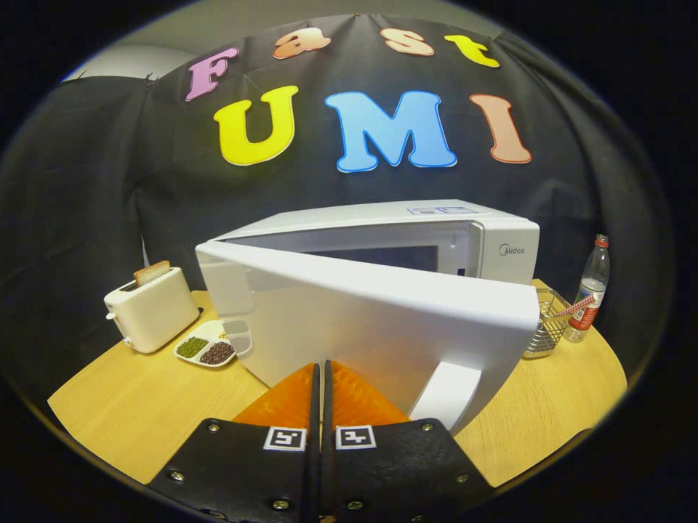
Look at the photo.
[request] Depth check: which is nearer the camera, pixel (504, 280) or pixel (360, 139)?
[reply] pixel (504, 280)
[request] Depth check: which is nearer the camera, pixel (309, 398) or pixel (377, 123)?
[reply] pixel (309, 398)
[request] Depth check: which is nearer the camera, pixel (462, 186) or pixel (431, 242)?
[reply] pixel (431, 242)
